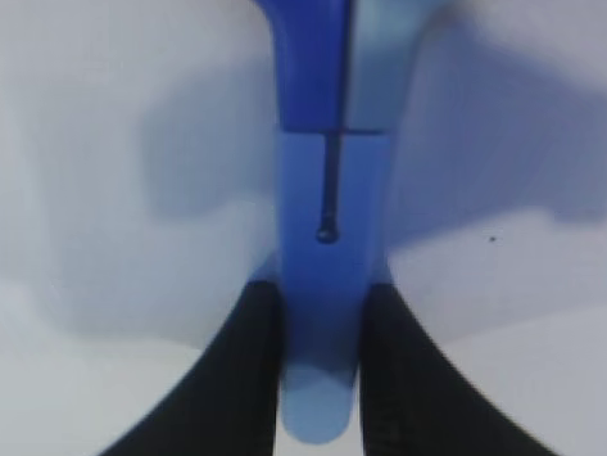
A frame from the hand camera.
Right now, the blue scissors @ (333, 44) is 5.7 cm from the gripper tips.
